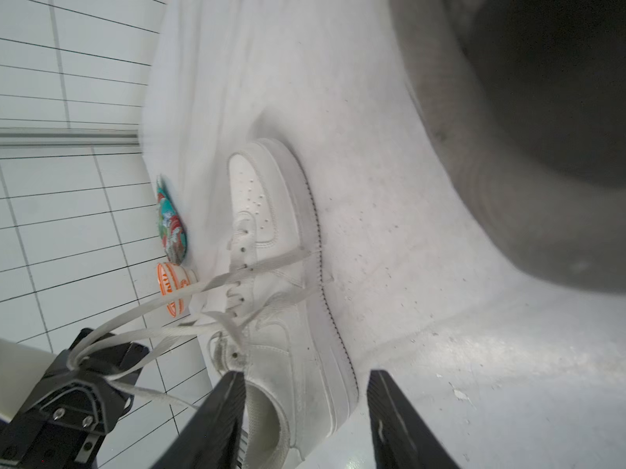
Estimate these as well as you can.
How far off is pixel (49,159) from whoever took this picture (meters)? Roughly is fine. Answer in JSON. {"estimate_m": 0.59}
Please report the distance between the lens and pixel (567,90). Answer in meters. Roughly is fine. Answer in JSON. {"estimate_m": 0.12}
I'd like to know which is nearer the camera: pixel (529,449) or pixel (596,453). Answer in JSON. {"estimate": "pixel (596,453)"}
